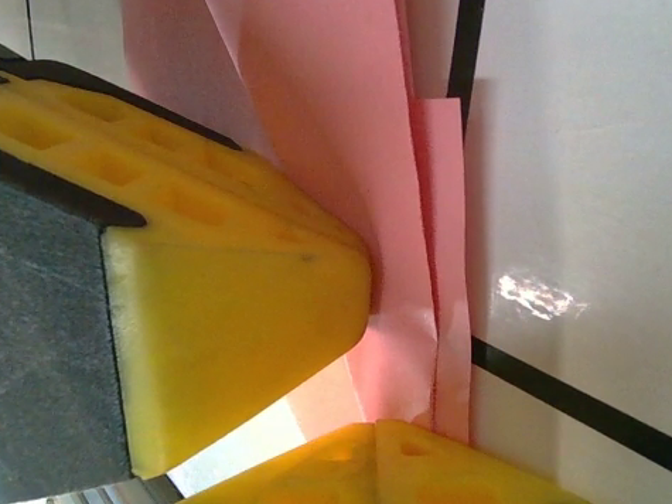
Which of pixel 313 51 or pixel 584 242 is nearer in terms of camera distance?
pixel 584 242

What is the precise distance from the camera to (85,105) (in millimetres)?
94

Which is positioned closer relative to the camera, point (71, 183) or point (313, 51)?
point (71, 183)

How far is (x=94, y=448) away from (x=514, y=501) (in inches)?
2.04

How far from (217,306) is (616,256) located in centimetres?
4.7

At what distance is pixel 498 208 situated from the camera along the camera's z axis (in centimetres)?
7.1

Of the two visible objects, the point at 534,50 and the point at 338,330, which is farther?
the point at 338,330

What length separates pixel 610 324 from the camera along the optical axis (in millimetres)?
62

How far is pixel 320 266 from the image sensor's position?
7.8 centimetres

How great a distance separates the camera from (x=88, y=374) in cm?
6.7

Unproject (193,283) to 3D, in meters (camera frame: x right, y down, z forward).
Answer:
(-0.017, 0.004, 0.066)

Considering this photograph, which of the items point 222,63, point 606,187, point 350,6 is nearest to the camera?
point 606,187

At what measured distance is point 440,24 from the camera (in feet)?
0.24

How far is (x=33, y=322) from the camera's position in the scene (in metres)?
0.07

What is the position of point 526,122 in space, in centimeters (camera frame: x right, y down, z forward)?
(2.3, -1.5, 6.5)

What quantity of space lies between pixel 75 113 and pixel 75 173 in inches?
0.90

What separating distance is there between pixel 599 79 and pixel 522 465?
0.05m

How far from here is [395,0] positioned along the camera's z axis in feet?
0.25

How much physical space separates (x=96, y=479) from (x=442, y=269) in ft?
0.17

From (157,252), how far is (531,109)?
46 mm

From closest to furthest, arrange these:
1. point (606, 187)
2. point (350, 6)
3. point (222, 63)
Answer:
point (606, 187) → point (350, 6) → point (222, 63)

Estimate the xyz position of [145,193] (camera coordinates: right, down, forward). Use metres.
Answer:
(-0.025, -0.008, 0.073)

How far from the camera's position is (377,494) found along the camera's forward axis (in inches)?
2.63
